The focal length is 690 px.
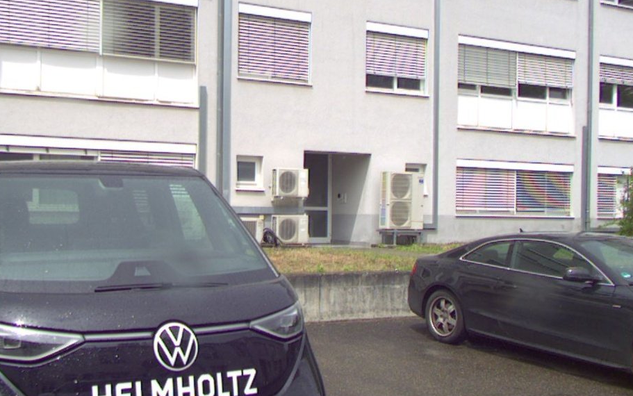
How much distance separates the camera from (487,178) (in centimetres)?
1921

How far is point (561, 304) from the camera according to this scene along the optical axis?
24.3ft

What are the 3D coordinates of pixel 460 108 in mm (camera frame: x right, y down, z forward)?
(3578, -2215, 18865)

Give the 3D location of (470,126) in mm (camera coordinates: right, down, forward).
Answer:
(3797, -1769, 18814)

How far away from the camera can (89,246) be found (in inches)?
162

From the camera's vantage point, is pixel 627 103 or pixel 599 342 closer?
pixel 599 342

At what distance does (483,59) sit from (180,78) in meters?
8.50

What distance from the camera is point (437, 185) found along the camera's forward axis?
1814 cm

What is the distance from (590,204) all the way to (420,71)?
6.72 meters

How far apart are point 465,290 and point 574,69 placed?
14298 millimetres

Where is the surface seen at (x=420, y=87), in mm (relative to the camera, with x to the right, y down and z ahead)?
(2494, -2664, 18180)

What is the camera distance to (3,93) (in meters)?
12.4

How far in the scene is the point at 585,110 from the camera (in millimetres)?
21047

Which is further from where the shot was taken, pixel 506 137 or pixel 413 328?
pixel 506 137

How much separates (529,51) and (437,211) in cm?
529

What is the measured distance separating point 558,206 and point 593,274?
17569 millimetres

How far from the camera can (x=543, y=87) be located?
22671mm

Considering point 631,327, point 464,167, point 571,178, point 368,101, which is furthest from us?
point 571,178

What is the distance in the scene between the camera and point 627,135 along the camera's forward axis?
21983 mm

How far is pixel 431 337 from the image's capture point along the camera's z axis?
8871 millimetres

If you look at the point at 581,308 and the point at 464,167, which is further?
the point at 464,167

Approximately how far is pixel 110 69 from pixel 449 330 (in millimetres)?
8728

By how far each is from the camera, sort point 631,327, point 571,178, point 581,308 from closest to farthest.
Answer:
point 631,327 < point 581,308 < point 571,178
